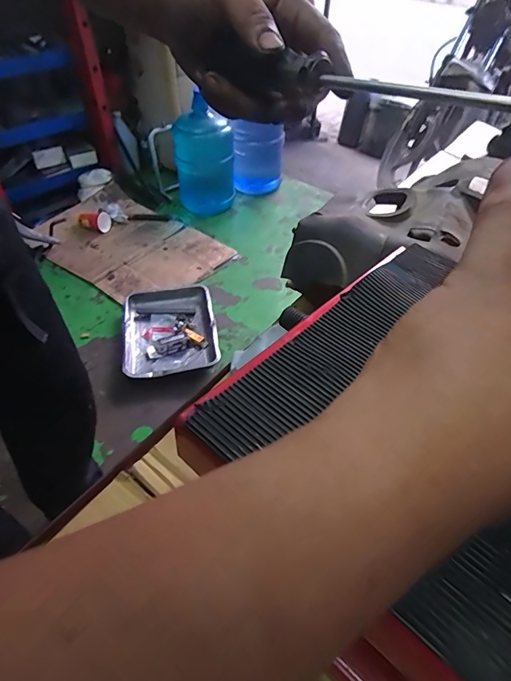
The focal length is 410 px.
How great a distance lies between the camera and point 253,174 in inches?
77.31

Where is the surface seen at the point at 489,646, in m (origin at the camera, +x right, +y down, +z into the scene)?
(0.076, 0.099, 0.133)

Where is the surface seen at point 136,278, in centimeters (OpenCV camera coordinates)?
(-45.3, -23.9, 157.1)

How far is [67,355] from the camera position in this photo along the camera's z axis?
0.648m

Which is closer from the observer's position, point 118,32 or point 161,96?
point 118,32

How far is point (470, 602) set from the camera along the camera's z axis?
0.142m

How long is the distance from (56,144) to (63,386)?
1.732 m

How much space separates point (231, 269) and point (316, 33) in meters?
1.384

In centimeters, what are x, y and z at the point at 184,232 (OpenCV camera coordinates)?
(-31.2, -47.1, 179.7)

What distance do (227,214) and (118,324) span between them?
0.833m

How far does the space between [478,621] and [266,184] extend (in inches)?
79.93

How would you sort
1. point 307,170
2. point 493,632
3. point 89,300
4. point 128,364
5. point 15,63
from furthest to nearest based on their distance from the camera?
point 307,170 → point 15,63 → point 89,300 → point 128,364 → point 493,632

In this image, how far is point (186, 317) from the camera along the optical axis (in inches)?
55.32

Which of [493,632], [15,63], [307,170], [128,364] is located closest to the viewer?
[493,632]

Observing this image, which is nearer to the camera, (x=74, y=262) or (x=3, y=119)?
(x=74, y=262)

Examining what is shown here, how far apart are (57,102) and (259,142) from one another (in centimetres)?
95.1

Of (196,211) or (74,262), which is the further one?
(196,211)

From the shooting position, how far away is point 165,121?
6.197 ft

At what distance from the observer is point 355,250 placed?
1.234 ft

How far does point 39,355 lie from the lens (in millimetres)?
626

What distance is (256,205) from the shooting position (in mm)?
1970

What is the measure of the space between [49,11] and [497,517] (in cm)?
214.2

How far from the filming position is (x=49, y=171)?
1902 millimetres
